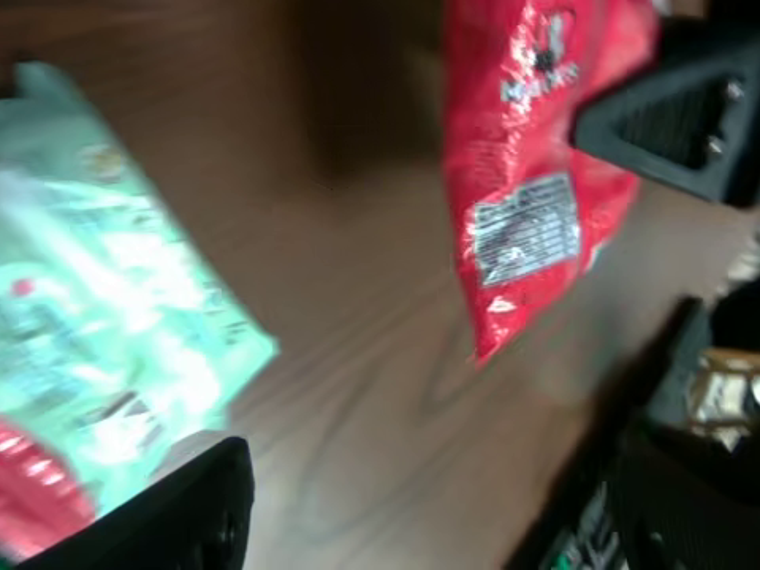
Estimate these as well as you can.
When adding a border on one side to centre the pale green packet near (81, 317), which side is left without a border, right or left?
right
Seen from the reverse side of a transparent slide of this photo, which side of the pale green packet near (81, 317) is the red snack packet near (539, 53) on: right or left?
left
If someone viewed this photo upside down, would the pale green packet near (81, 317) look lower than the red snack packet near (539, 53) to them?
no
